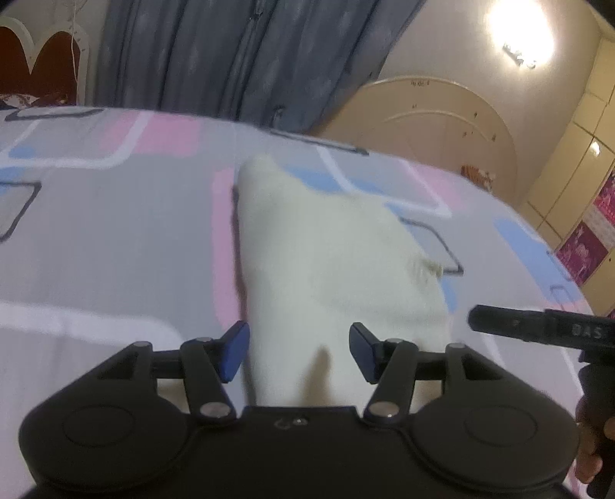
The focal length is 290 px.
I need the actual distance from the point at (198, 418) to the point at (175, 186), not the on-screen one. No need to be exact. Estimated: 27 centimeters.
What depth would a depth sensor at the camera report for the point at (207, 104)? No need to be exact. The point at (207, 104) sits about 113 centimeters away.
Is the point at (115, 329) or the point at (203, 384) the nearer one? Going with the point at (203, 384).
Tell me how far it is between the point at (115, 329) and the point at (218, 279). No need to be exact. Roughly 8 centimeters.
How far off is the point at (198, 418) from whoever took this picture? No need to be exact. Maybe 6 centimeters.
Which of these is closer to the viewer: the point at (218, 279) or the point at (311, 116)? The point at (218, 279), by the look of it.
